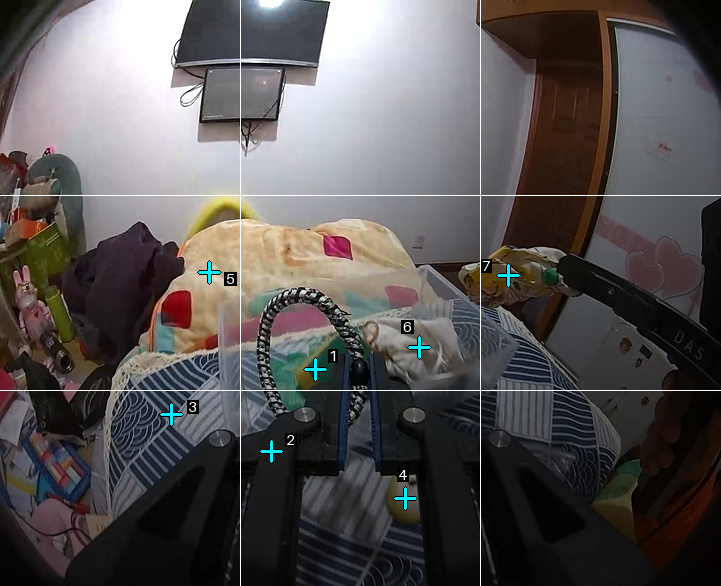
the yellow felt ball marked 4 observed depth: 6.0 inches
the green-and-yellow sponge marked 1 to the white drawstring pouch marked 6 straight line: 3.5 inches
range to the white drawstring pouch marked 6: 9.0 inches
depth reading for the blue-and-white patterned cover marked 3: 8.3 inches
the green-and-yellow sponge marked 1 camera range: 8.0 inches
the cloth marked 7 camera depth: 5.6 inches
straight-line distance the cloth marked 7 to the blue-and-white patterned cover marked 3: 12.3 inches
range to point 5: 23.3 inches
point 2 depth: 2.4 inches
